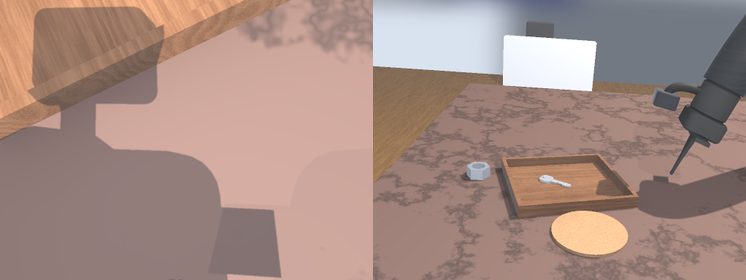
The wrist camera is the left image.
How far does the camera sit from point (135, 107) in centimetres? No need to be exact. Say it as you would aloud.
Thirteen centimetres.
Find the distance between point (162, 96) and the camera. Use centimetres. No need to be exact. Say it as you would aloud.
Thirteen centimetres.
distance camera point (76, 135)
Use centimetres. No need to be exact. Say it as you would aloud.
Thirteen centimetres.
